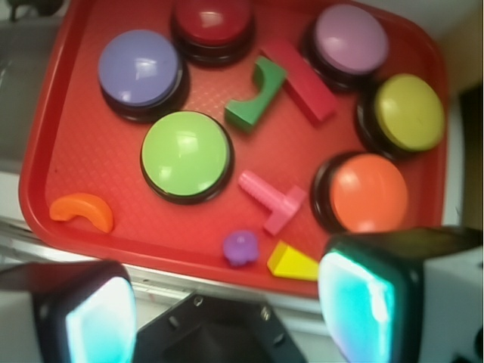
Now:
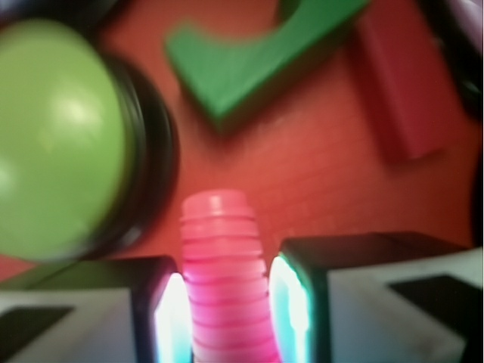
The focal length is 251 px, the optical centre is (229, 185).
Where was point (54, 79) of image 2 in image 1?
[194, 128]
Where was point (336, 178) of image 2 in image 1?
[295, 137]
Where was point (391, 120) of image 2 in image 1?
[308, 109]
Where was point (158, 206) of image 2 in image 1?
[231, 168]
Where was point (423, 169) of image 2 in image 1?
[329, 123]
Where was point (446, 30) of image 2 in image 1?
[321, 67]
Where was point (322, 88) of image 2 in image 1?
[280, 103]
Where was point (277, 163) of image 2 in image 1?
[271, 138]
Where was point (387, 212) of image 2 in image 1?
[320, 144]
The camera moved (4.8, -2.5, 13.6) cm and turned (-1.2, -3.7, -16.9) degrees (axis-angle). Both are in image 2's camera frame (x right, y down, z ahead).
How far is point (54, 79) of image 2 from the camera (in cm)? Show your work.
Match in image 1: (194, 128)
Lens distortion: too large to triangulate
Estimated depth ≈ 6.5 cm
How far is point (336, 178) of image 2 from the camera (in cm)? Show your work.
Match in image 1: (295, 137)
Lens distortion: small
Without the rotation = (295, 137) rotated by (1.2, 3.7, 16.9) degrees = (325, 155)
Shift in y = 155 - 178 = -23 px
Pixels from centre = 155 - 185 = -30 px
Depth = (focal length × move down - pixels from centre × move ahead) / shift = (251 × (-2.5) - (-30) × 13.6) / (-23) = (-627.5 - (-408)) / (-23) = -219.5 / (-23) = 9.5 cm
